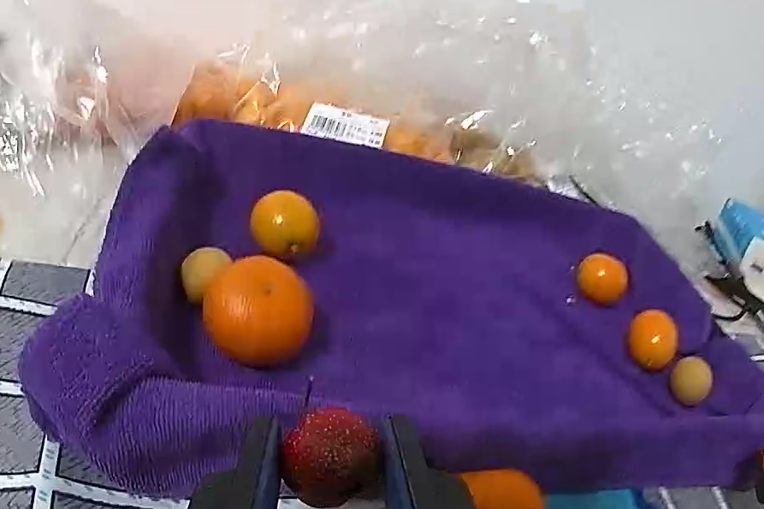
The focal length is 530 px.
### The arm sets a ruler down so it separates the small yellow-tan fruit located at column 202, row 263 from the red fruit located at column 330, row 452. Which side of the ruler is the small yellow-tan fruit located at column 202, row 263 on in the image, right or left?
left

### Does the small yellow-tan fruit located at column 202, row 263 lie within pixel columns 0 to width / 2?
yes

